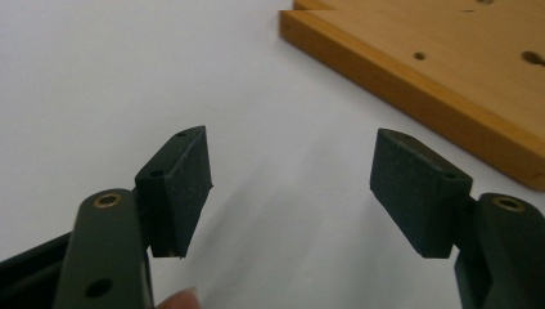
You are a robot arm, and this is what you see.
**Question:** How far is the spot at pixel (144, 157) from where the picture was taken in centimeters? Digits only.
**Answer:** 13.7

**Question:** Determine the additional camera distance of the spot at pixel (53, 144) over the spot at pixel (366, 237). (in centimeters) Digits only.
**Answer:** 2.2

**Question:** If I'm looking through this camera, how far away is the spot at pixel (315, 28) in centimeters? Digits only.
**Answer:** 16.3

**Question:** As seen in the photo, which lies farther from the camera: the spot at pixel (112, 65) or the spot at pixel (346, 251)?
**Answer:** spot at pixel (112, 65)

**Question:** How far back from the lens is the spot at pixel (390, 287) in centimeters? Digits only.
**Answer:** 10.9

**Question:** What's the length of the vector from the spot at pixel (112, 65) to the spot at pixel (53, 144) in centimeters? Digits only.
**Answer:** 5.9

